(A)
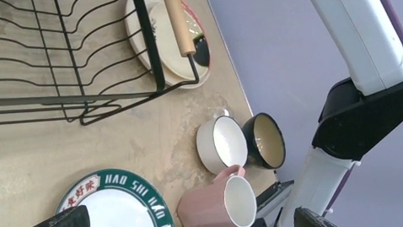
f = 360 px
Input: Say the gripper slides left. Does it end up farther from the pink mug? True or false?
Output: True.
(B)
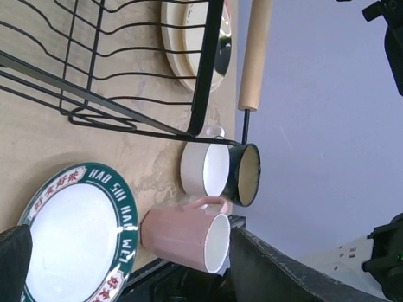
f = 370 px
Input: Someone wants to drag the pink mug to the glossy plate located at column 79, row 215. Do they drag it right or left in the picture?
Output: left
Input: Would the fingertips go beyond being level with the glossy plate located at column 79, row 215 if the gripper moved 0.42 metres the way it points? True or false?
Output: True.
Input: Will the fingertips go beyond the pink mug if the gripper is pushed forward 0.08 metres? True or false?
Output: False.
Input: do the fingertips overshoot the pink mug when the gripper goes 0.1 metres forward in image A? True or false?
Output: False.
